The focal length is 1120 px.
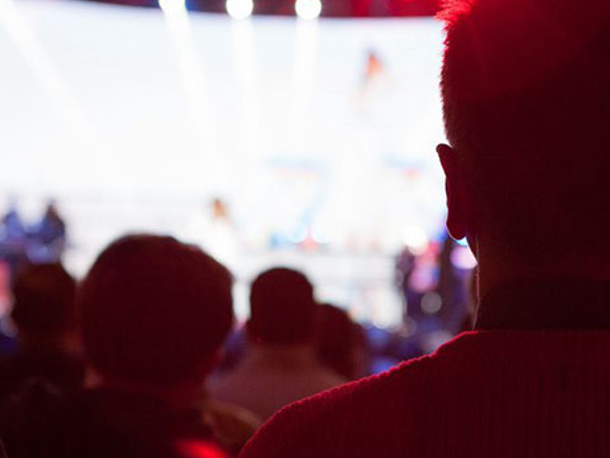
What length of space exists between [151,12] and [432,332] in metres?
4.61

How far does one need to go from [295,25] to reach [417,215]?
93.1 inches

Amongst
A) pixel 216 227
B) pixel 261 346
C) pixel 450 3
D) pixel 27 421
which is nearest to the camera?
pixel 450 3

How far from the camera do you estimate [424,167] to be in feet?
35.9

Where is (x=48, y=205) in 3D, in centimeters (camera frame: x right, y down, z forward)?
(-231, -21, 1018)

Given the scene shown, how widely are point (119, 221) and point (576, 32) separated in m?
10.5

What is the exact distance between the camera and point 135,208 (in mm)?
11154

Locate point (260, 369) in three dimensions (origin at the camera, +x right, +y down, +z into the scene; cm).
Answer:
(-11, 36, 290)

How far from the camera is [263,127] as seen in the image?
1121cm

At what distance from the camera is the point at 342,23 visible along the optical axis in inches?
444

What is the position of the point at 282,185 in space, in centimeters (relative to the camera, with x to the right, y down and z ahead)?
(-22, -42, 1095)

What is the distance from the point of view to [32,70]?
445 inches

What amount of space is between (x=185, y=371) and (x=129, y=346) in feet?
0.34

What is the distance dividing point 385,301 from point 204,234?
5.97 feet

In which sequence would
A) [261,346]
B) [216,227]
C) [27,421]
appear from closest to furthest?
[27,421]
[261,346]
[216,227]

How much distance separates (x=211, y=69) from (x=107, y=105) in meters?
1.09

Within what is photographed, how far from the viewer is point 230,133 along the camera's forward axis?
11213mm

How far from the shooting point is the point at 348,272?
35.0ft

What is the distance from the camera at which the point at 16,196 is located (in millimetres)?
11085

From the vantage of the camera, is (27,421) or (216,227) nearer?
(27,421)

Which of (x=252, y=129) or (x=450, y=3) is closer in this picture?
(x=450, y=3)

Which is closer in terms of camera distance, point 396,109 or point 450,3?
point 450,3

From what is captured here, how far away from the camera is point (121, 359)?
1889 millimetres
